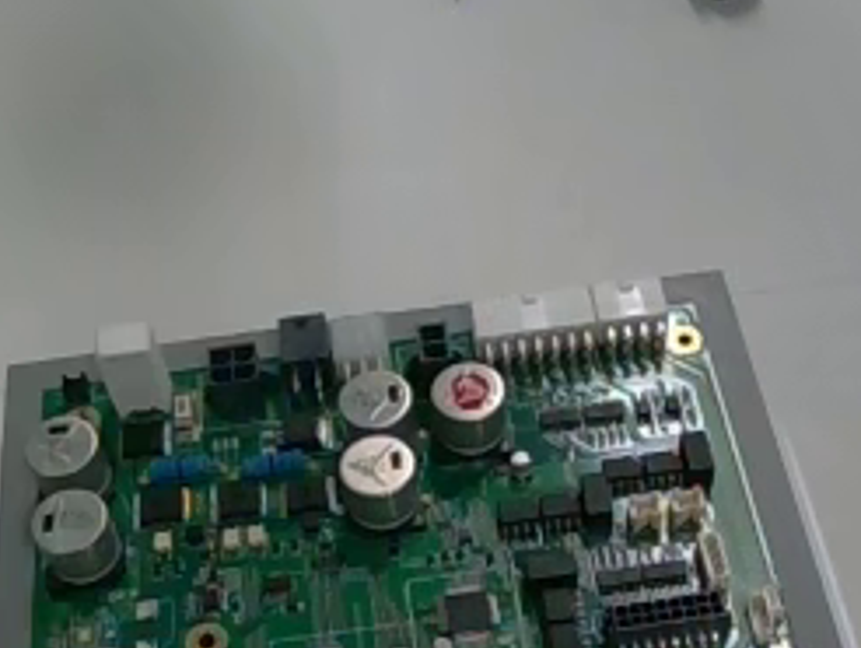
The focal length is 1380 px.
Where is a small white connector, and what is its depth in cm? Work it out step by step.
Location: (127, 366)
Opposite edges: (126, 323), (140, 410)
Size in the image = √((140 - 126)² + (410 - 323)²) = 88 px
Real size ≈ 2.3 cm
Distance = focal length × real size / size in the image = 1380 × 2.3 / 88 = 36.1 cm
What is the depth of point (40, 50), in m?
0.675
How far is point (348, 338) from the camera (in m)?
0.345
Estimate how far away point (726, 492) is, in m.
0.325
